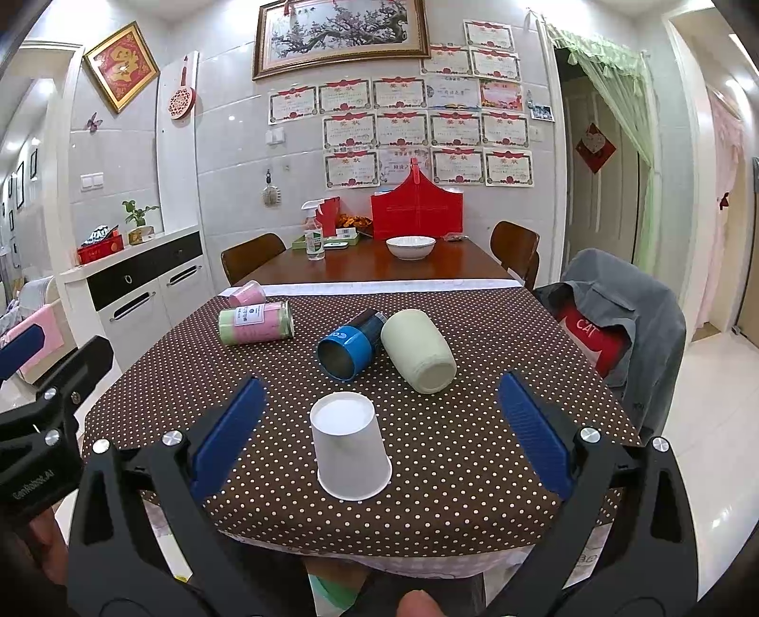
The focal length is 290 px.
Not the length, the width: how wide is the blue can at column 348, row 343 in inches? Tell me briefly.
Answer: About 2.5 inches across.
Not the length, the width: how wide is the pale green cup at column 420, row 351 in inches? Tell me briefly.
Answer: About 2.8 inches across.
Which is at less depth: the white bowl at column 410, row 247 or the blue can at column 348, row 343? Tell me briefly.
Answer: Closer: the blue can
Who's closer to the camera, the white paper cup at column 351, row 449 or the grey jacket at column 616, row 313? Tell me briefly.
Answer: The white paper cup, it seems.
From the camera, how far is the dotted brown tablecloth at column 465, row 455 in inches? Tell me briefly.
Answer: Somewhere near 10.1 inches.
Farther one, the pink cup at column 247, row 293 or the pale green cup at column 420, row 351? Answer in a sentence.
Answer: The pink cup, it's more distant.
